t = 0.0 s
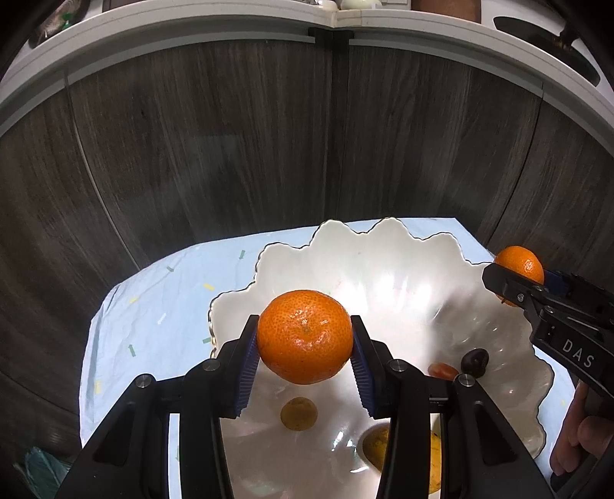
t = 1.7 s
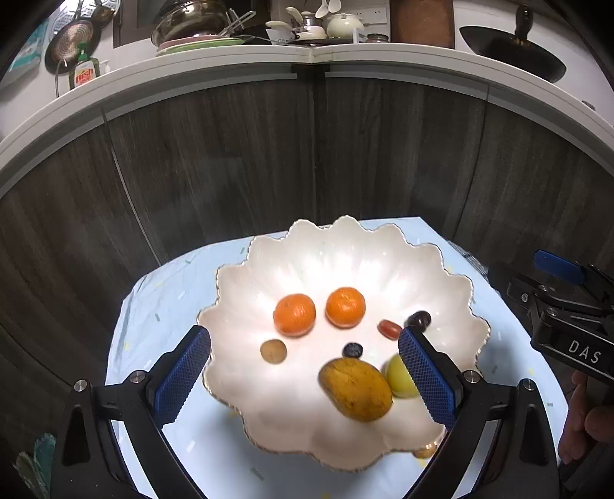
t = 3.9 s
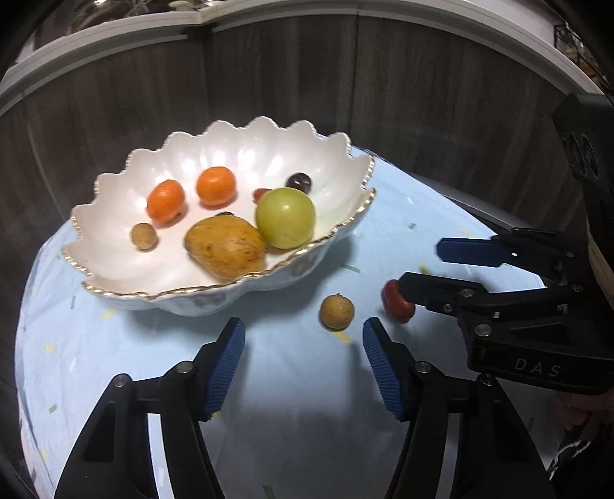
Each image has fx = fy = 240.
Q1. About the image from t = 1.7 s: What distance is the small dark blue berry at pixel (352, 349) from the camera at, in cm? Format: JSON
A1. {"result_cm": 22.6}

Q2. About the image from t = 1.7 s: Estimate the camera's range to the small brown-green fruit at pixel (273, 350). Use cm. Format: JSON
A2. {"result_cm": 21.9}

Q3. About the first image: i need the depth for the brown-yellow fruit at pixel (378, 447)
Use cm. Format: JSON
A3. {"result_cm": 11.7}

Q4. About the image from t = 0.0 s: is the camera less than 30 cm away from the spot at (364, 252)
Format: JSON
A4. {"result": true}

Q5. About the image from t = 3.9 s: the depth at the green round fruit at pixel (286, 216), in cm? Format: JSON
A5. {"result_cm": 16.5}

